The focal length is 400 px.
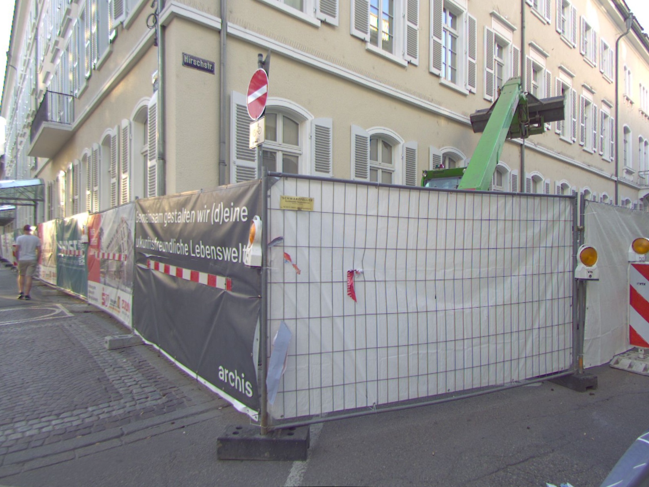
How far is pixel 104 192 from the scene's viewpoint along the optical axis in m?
10.1

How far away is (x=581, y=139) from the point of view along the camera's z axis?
58.1ft

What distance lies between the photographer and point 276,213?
2979 millimetres

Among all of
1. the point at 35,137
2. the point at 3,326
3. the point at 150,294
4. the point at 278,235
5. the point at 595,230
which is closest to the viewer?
the point at 278,235

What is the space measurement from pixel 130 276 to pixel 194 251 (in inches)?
98.5

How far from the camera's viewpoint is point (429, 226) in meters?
3.50

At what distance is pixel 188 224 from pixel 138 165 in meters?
4.87

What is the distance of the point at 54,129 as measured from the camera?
12.5 m

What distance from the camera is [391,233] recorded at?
3.38 meters

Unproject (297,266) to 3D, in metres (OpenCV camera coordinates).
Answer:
(-0.20, 0.17, 3.05)

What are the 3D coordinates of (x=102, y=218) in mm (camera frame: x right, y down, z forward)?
(-4102, -444, 7480)

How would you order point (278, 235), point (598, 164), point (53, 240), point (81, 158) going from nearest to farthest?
point (278, 235) → point (53, 240) → point (81, 158) → point (598, 164)

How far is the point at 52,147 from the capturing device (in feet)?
49.1

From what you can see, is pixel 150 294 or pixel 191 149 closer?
pixel 150 294

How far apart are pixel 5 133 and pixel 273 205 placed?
55.3m

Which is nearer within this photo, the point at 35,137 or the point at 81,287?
the point at 81,287

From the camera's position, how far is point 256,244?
2943 mm

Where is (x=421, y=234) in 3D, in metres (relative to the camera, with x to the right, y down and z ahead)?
(0.84, -0.07, 3.49)

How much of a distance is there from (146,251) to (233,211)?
8.17 ft

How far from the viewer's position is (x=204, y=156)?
21.4 feet

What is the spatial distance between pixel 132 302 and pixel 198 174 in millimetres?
2124

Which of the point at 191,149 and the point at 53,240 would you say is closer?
the point at 191,149

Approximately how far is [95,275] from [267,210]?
6.51 meters
